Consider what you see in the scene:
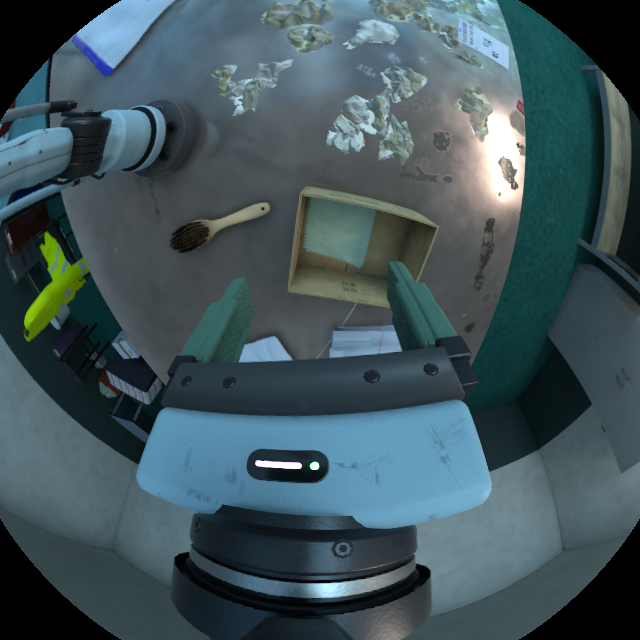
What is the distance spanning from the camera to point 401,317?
0.118 m

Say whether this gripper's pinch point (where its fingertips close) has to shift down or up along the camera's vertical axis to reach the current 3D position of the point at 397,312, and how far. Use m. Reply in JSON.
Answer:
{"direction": "down", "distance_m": 0.018}

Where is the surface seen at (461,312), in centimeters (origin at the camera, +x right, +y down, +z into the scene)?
(37.6, -2.0, 52.3)

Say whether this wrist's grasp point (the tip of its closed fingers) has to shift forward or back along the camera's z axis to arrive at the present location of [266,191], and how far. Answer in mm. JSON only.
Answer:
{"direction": "forward", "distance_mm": 210}

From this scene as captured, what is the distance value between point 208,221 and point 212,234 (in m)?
0.028

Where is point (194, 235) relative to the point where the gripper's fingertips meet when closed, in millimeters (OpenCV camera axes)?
(-245, -143, 226)

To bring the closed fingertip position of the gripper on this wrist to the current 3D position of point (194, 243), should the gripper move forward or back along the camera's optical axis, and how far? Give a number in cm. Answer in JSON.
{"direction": "forward", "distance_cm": 23.4}

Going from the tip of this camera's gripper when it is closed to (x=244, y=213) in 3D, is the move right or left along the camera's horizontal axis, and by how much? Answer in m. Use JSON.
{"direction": "left", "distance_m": 0.137}

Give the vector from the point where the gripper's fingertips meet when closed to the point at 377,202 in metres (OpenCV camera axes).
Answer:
(0.097, -0.172, 0.181)

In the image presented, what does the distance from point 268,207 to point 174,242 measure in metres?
0.219

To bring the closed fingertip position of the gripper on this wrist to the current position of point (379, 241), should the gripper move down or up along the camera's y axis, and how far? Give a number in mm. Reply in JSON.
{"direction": "up", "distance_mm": 131}

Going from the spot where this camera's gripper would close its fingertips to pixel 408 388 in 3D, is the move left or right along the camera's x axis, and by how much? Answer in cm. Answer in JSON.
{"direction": "right", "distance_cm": 2.6}

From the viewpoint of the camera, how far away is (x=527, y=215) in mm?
966

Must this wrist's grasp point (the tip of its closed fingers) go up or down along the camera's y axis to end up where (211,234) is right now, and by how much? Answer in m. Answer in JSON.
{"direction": "up", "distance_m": 0.148}

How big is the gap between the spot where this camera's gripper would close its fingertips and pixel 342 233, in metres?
0.296

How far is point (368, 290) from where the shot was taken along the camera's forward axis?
41.7cm

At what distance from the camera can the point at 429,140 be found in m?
0.284

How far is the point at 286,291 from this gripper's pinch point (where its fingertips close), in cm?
35.7

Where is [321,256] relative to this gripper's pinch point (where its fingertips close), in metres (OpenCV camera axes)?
(0.005, -0.104, 0.290)

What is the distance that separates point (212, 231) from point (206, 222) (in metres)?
0.023
